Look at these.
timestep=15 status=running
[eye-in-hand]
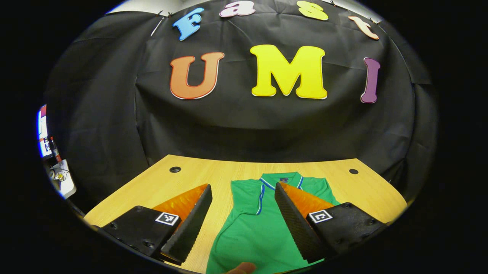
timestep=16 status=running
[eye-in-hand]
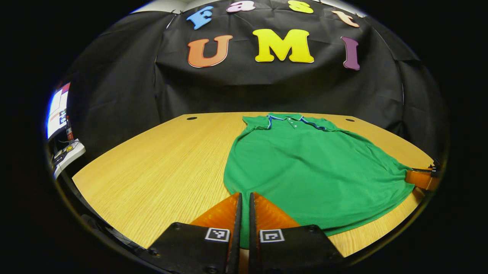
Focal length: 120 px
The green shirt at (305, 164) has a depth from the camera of 199mm.
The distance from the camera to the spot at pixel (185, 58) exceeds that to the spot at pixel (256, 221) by 462mm.
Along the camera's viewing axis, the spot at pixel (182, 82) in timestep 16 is 629mm out.
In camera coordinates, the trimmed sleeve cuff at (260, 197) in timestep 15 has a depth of 357mm.
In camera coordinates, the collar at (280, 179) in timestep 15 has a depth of 472mm.
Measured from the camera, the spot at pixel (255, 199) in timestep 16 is 117mm away.
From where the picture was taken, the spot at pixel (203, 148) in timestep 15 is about 596mm away.
